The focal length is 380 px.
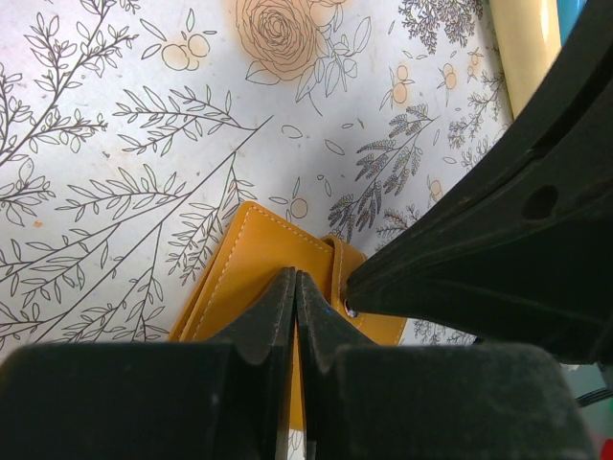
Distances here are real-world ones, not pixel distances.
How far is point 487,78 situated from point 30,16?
24.9cm

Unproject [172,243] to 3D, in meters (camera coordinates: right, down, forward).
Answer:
(-0.047, 0.004, 0.139)

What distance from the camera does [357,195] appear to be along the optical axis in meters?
0.189

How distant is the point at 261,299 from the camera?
107 millimetres

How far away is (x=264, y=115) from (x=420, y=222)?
7.7 cm

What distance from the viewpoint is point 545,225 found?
0.290 feet

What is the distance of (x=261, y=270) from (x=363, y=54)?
4.70 inches

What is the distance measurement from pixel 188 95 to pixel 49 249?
7.1 centimetres

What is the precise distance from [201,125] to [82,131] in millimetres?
40

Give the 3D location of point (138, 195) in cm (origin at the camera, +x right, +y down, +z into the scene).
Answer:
(-5.6, -1.3, 13.1)

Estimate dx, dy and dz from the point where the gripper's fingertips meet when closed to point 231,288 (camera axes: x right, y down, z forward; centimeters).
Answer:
(-2.3, 0.2, -1.2)

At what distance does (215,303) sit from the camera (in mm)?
135

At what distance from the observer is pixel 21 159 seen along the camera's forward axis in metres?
0.111

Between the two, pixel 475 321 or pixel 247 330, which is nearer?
pixel 247 330

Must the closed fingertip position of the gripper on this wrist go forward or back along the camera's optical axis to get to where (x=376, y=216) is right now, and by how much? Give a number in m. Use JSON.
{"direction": "forward", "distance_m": 0.049}

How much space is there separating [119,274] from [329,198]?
0.315 ft

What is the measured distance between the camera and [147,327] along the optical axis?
13.6 centimetres

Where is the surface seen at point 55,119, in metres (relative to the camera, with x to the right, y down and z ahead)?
(-0.076, -0.035, 0.115)

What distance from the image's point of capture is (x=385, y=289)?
0.136 metres

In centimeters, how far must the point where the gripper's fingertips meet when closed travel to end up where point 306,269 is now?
1.0

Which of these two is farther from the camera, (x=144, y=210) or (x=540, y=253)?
(x=144, y=210)

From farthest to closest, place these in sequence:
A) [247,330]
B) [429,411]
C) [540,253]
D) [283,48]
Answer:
[283,48]
[540,253]
[247,330]
[429,411]

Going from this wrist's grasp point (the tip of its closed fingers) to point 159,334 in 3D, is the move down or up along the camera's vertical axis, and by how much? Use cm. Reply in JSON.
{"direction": "down", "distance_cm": 2.0}

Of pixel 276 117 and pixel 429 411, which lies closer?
pixel 429 411

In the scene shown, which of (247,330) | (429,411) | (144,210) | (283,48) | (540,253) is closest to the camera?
(429,411)

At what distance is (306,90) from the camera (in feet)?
0.547

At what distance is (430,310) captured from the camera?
0.452ft
